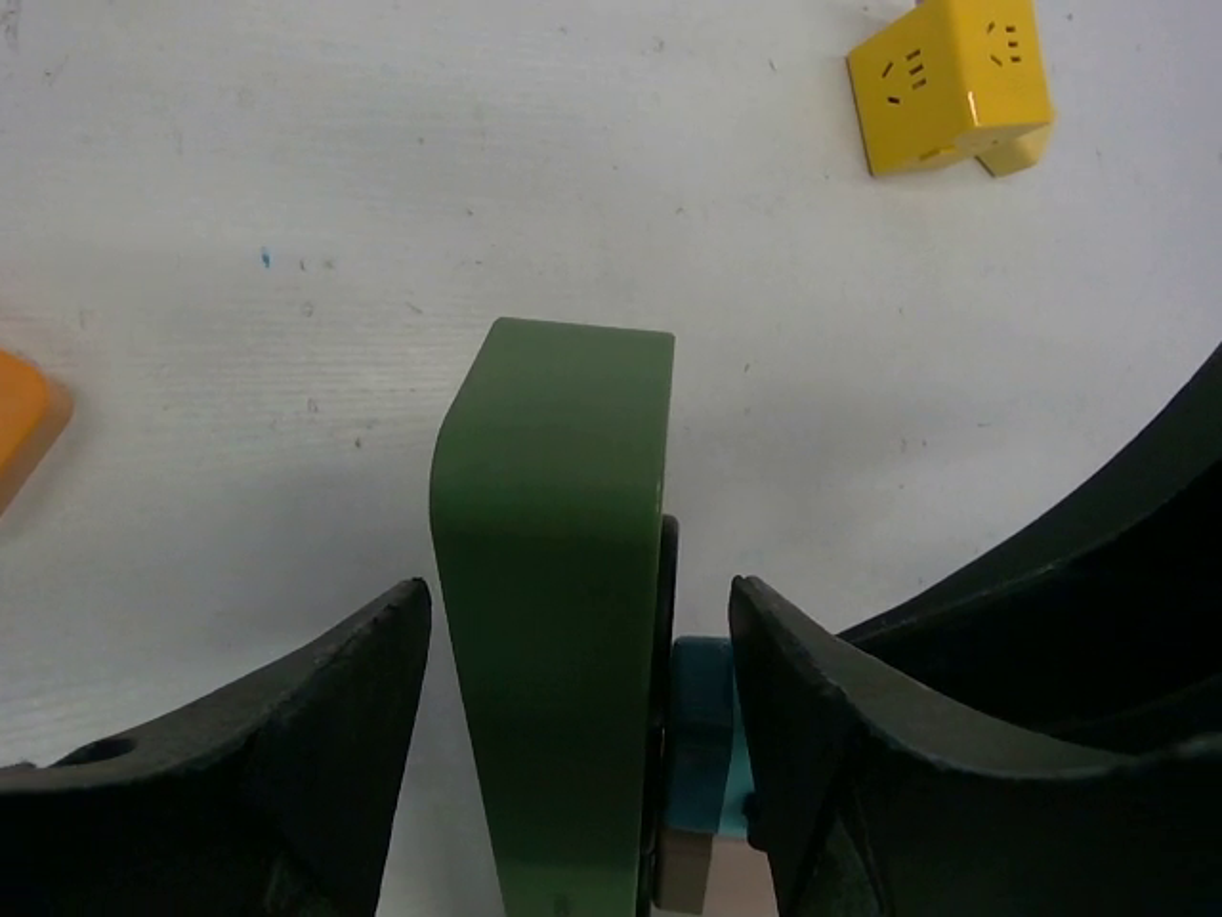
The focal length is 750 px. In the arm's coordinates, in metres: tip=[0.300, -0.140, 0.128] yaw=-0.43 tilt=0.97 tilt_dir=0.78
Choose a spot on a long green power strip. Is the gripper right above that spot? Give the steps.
Long green power strip: at (548, 463)
Going straight down, the gripper lands at: (434, 548)
Offset right in the image ≈ -0.029 m (measured in the arm's xy plane; from this camera angle, the point appears right of the landing spot)
Offset up in the image ≈ 0.022 m
Image right, in the arm's axes = (cos(yaw), sin(yaw)) = (cos(-0.43), sin(-0.43)) = (0.909, -0.417)
Image up, in the arm's axes = (-sin(yaw), cos(yaw)) = (0.417, 0.909)
Move = offset right × image right + offset up × image up = -0.029 × (0.909, -0.417) + 0.022 × (0.417, 0.909) = (-0.017, 0.032) m
Target = tip + move = (0.300, -0.140) + (-0.017, 0.032) = (0.283, -0.108) m
Distance to move = √((-0.017)² + 0.032²) = 0.036 m
Lined up (within 0.02 m)? 0.036 ≥ 0.02, so no
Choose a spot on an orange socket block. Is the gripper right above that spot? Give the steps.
Orange socket block: at (35, 409)
Going straight down, the gripper lands at: (434, 548)
Offset right in the image ≈ -0.105 m
Offset up in the image ≈ 0.039 m
Image right, in the arm's axes = (cos(yaw), sin(yaw)) = (cos(-0.43), sin(-0.43)) = (0.909, -0.417)
Image up, in the arm's axes = (-sin(yaw), cos(yaw)) = (0.417, 0.909)
Move = offset right × image right + offset up × image up = -0.105 × (0.909, -0.417) + 0.039 × (0.417, 0.909) = (-0.079, 0.079) m
Target = tip + move = (0.300, -0.140) + (-0.079, 0.079) = (0.221, -0.061) m
Distance to move = √((-0.079)² + 0.079²) = 0.112 m
Lined up (within 0.02 m)? 0.112 ≥ 0.02, so no
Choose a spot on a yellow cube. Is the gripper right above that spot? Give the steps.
Yellow cube: at (948, 85)
Going straight down, the gripper lands at: (434, 548)
Offset right in the image ≈ 0.201 m
Offset up in the image ≈ 0.191 m
Image right, in the arm's axes = (cos(yaw), sin(yaw)) = (cos(-0.43), sin(-0.43)) = (0.909, -0.417)
Image up, in the arm's axes = (-sin(yaw), cos(yaw)) = (0.417, 0.909)
Move = offset right × image right + offset up × image up = 0.201 × (0.909, -0.417) + 0.191 × (0.417, 0.909) = (0.262, 0.090) m
Target = tip + move = (0.300, -0.140) + (0.262, 0.090) = (0.562, -0.050) m
Distance to move = √(0.262² + 0.090²) = 0.277 m
Lined up (within 0.02 m)? 0.277 ≥ 0.02, so no
